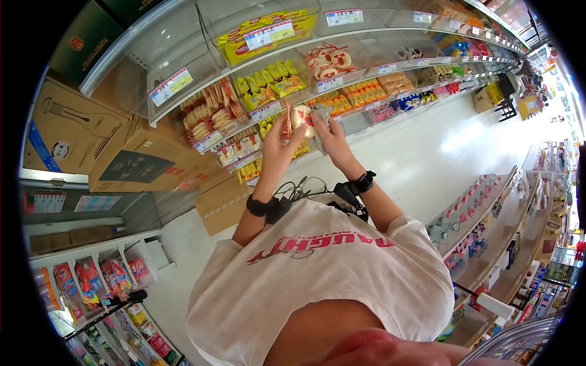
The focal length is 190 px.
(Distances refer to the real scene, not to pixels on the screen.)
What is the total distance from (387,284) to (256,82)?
72.3 centimetres

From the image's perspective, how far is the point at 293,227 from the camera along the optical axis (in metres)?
0.408

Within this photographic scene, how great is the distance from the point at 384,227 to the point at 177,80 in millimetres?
598

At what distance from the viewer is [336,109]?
0.899m

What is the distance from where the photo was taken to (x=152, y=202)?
1.583m

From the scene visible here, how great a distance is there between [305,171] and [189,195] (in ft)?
3.810

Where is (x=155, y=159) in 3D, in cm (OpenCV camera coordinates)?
(-56.2, -10.5, 52.5)

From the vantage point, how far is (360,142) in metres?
1.667

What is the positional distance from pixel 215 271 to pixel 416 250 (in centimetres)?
36.5

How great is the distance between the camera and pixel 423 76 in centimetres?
101.6

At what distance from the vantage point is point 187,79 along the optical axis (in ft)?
0.945

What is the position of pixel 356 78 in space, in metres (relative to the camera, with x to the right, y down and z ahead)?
(0.208, -0.447, 0.657)

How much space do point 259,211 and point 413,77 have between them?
1182mm

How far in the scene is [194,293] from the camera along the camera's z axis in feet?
0.719

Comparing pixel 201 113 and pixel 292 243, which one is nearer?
pixel 292 243

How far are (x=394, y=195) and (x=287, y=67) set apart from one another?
65.69 inches

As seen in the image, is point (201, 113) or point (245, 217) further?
point (201, 113)

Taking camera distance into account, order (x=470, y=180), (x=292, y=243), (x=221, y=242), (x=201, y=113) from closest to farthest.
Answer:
(x=292, y=243)
(x=221, y=242)
(x=201, y=113)
(x=470, y=180)

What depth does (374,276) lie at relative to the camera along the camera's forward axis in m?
0.228

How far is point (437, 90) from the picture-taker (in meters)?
1.185

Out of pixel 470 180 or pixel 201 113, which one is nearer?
pixel 201 113

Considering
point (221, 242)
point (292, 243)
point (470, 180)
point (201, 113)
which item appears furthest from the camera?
point (470, 180)

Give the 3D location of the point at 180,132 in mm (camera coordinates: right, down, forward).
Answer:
(-469, -206, 562)
